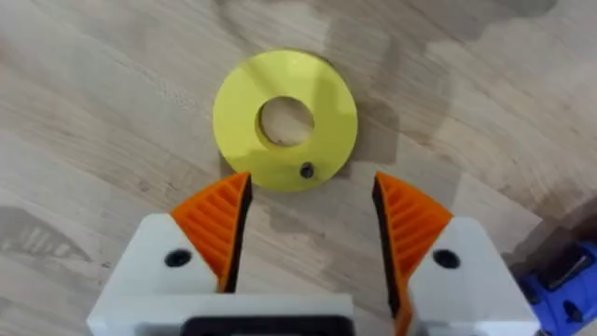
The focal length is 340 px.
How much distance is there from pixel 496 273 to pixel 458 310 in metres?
0.02

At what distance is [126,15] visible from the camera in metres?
0.20

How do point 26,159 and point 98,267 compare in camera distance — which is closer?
point 26,159

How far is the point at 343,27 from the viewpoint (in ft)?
0.65

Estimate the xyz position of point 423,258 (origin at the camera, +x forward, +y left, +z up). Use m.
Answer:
(0.108, -0.038, -0.030)

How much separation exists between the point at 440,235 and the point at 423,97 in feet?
0.39

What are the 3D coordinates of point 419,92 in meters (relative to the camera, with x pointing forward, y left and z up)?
(0.211, -0.072, 0.043)

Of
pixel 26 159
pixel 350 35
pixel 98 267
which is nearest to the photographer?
pixel 350 35

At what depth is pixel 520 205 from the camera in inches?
9.33

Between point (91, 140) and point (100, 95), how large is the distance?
0.03 meters

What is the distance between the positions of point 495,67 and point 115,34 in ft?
0.75

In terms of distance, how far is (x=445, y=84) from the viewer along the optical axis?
0.21 m

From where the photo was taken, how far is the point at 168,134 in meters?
0.23

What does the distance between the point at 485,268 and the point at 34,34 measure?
267 mm

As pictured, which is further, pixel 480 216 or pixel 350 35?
pixel 480 216

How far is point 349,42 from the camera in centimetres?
20.1

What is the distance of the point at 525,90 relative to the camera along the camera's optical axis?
0.680ft

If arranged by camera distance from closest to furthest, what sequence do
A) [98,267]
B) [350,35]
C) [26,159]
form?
[350,35]
[26,159]
[98,267]

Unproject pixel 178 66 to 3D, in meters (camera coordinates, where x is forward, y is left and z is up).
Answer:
(0.211, 0.077, 0.060)

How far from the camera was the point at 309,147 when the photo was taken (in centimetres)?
21.2

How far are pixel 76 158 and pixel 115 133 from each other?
3.7 cm

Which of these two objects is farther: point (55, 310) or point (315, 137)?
point (55, 310)

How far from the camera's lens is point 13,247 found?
271 millimetres
